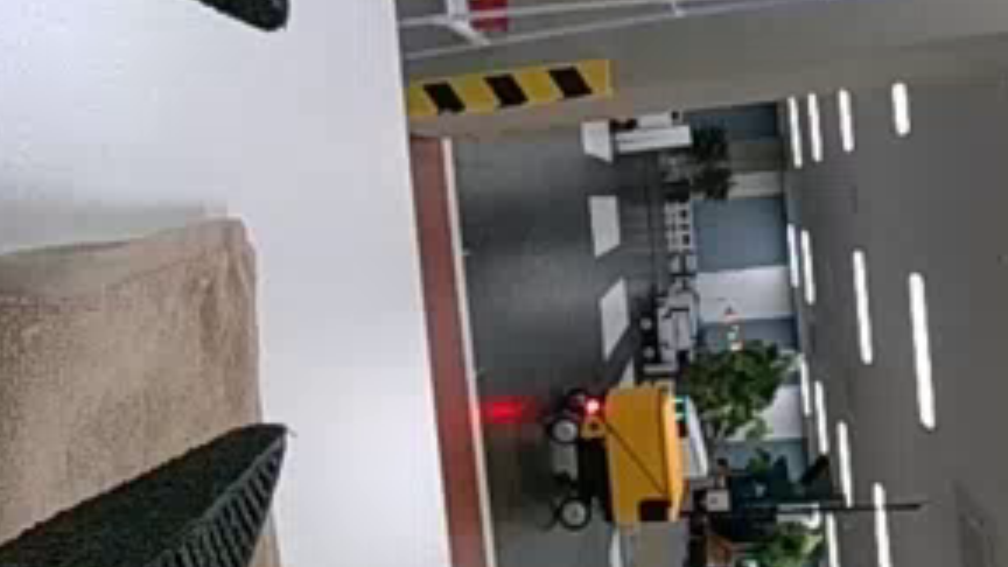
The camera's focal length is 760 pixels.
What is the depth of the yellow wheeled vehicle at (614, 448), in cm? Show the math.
Physical span ≈ 72.8 cm
Edge pixels: (609, 393), (623, 522)
Span in the image = √((623 − 609)² + (522 − 393)²) = 130 px
Depth = focal length × physical span ÷ span in the image = 760 × 72.8 ÷ 130 = 425.6 cm
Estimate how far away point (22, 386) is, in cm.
24.4
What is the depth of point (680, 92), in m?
2.365
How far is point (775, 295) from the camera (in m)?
11.699
